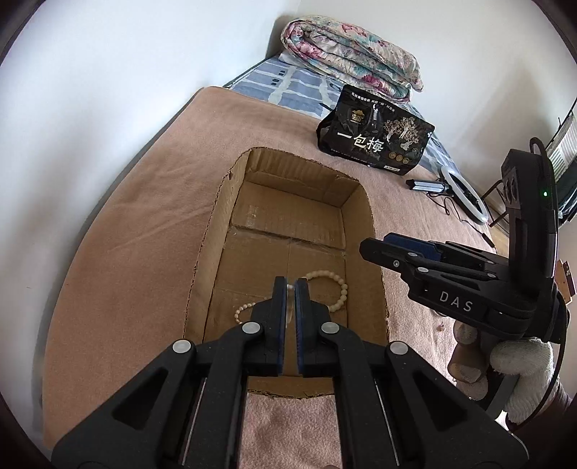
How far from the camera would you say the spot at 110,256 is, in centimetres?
19.2
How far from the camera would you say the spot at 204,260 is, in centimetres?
18.0
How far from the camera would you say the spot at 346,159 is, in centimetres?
44.2
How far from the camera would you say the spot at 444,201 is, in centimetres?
50.5
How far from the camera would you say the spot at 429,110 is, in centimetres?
129.7
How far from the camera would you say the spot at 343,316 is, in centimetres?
23.8
